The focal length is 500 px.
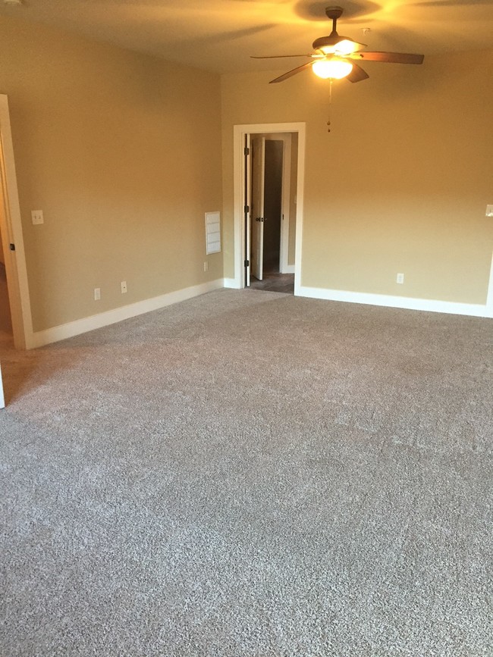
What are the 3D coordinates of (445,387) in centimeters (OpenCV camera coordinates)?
(149, 44, 374)

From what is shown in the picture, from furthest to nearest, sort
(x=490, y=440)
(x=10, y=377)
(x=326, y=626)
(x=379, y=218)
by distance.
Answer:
(x=379, y=218) > (x=10, y=377) > (x=490, y=440) > (x=326, y=626)

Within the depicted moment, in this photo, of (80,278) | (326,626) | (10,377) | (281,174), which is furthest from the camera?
(281,174)

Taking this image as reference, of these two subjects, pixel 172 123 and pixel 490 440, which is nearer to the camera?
pixel 490 440

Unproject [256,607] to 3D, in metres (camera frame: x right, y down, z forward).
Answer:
(0.04, 1.02, 1.83)

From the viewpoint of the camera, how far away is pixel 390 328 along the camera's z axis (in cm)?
518

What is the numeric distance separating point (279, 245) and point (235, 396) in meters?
5.29

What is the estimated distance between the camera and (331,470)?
268 cm

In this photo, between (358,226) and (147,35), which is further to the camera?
(358,226)

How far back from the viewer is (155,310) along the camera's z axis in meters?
5.91

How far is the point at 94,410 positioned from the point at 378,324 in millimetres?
3166

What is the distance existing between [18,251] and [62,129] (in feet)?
3.88

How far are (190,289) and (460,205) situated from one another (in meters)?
3.33

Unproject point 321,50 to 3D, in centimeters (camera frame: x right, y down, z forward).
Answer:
(55, -203, 364)

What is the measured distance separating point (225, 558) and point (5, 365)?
2895mm

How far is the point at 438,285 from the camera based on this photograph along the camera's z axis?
577 cm

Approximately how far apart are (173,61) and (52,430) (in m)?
4.37

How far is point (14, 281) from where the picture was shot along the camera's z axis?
14.4 ft

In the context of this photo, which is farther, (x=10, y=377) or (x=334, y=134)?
(x=334, y=134)

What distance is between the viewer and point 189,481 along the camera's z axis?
8.45 feet

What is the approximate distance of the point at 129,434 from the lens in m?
3.05

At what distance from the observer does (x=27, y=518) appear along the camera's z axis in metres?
2.29

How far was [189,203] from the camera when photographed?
245 inches
